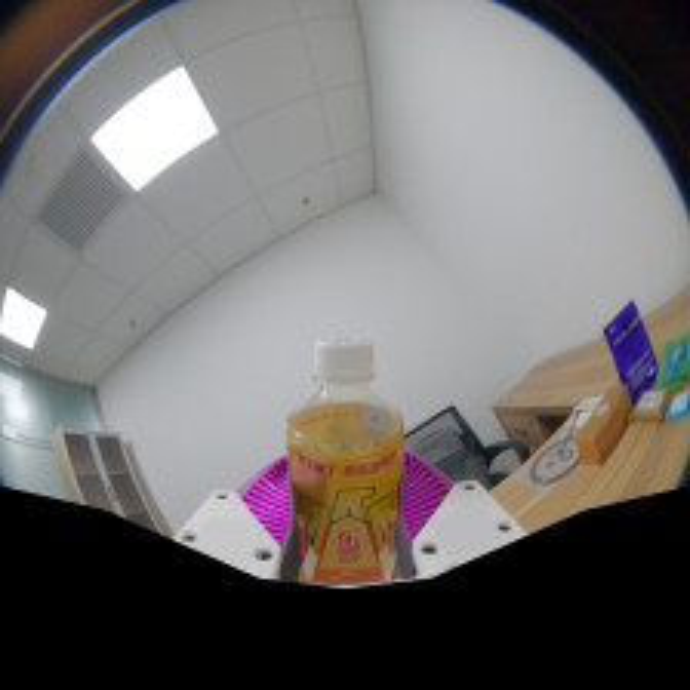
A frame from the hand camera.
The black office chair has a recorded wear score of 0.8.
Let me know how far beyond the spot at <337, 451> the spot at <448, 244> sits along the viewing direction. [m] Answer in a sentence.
The spot at <448, 244> is 1.54 m farther back.
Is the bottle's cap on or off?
The cap is on the bottle.
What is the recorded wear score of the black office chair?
0.8
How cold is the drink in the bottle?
I can't tell the drink's temperature from the photo.
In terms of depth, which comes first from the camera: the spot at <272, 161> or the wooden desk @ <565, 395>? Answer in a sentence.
That's the wooden desk @ <565, 395>.
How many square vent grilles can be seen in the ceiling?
One
